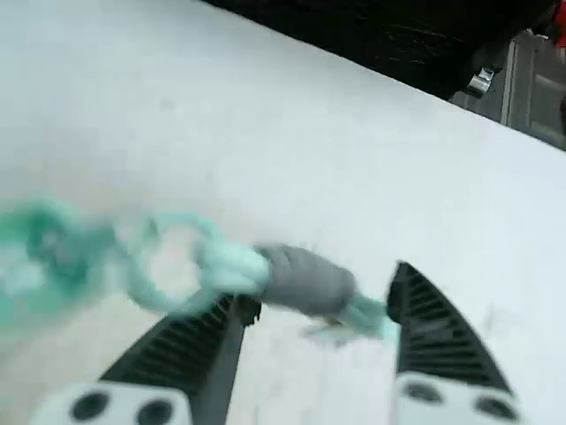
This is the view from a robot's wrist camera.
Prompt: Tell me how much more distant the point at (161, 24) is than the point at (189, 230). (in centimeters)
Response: 9.0 cm.

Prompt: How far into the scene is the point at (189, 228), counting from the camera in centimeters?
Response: 30.7 cm.

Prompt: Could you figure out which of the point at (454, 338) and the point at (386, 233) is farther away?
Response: The point at (386, 233).

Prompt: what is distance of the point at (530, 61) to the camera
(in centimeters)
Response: 150.3 cm.

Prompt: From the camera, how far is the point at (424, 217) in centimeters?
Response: 34.8 cm.

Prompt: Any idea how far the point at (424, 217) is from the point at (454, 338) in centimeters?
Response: 26.7 cm.

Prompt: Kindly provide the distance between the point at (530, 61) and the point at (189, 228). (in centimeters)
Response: 165.1 cm.

